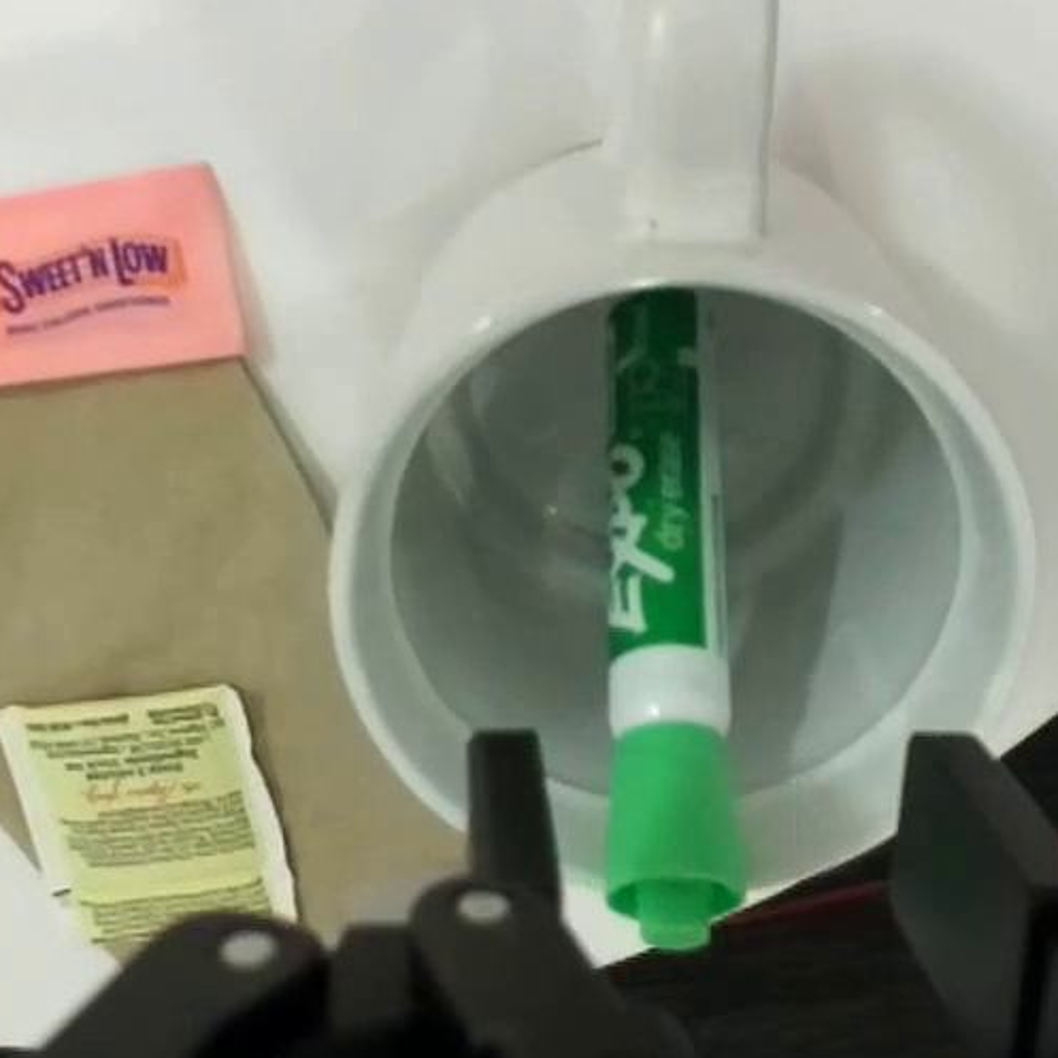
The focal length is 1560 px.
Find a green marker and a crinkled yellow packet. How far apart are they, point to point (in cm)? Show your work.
Green marker: pixel (669, 616), depth ≈ 21.9 cm
Crinkled yellow packet: pixel (145, 807), depth ≈ 34.6 cm
Offset in the image plane ≈ 10.4 cm
Depth offset = 34.6 − 21.9 = 12.7 cm
Total distance = √(offset in the image plane² + depth offset²) = √(10.4² + 12.7²) = 16.4 cm
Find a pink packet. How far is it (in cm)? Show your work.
Location: (71, 277)
Opposite edges: (57, 187), (88, 376)
Size in pixels = √((88 − 57)² + (376 − 187)²) = 192 px
Physical size ≈ 3.5 cm
Distance = focal length × physical size / size in pixels = 1560 × 3.5 / 192 = 28.4 cm
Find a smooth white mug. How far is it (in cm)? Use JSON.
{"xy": [850, 531], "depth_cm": 26.1}
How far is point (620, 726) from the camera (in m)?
0.216
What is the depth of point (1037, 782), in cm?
115.0
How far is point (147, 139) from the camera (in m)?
0.282
